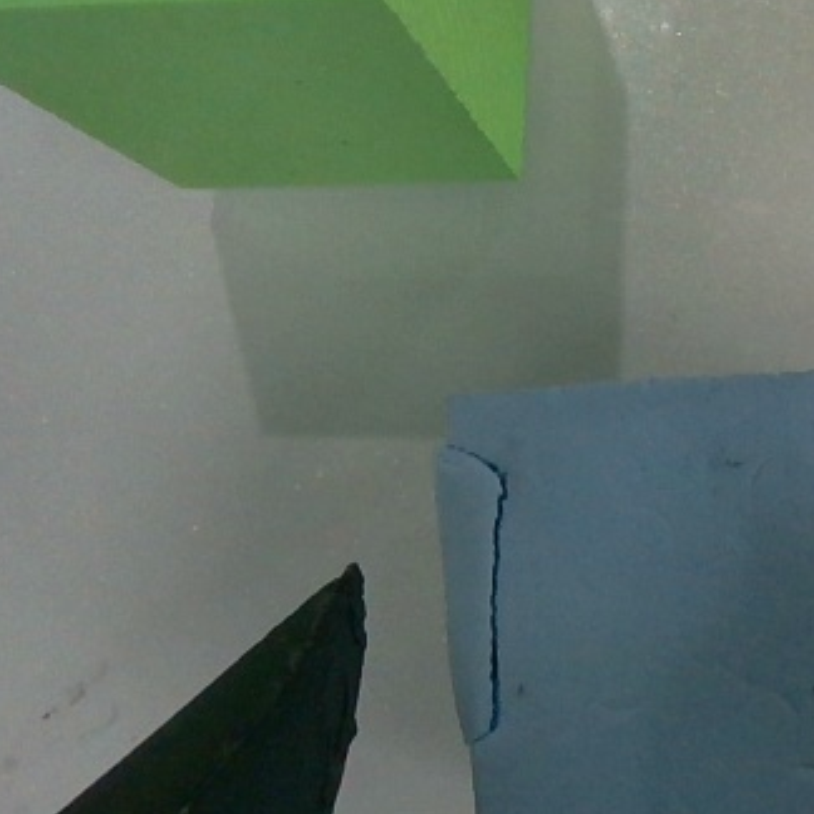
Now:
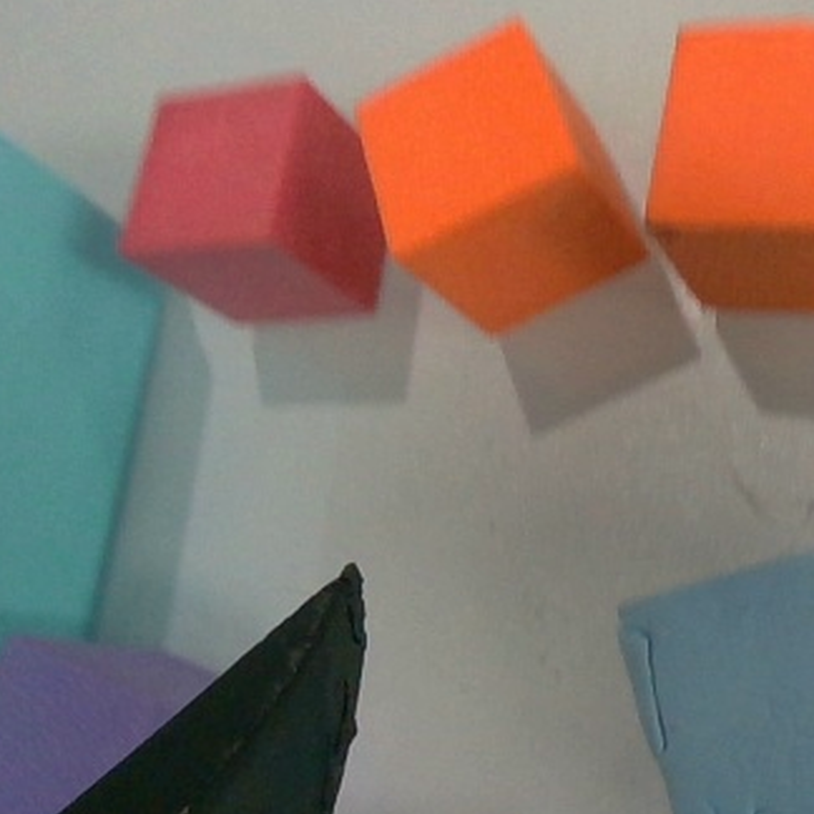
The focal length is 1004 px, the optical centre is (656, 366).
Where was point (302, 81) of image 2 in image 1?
out of view
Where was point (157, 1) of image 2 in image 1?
out of view
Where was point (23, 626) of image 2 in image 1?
out of view
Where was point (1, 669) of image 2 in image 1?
out of view
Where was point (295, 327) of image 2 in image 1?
out of view
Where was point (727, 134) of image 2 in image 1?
out of view
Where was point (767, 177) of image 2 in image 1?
out of view
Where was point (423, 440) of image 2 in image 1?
out of view
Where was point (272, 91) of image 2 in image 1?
out of view
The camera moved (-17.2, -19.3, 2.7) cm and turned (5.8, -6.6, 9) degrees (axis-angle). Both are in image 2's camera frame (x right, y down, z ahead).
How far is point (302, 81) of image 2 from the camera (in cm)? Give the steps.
Same point in image 1: out of view, so can't triangulate
Depth: about 32.2 cm
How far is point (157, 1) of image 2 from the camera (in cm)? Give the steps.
Same point in image 1: out of view, so can't triangulate
Depth: about 45.4 cm
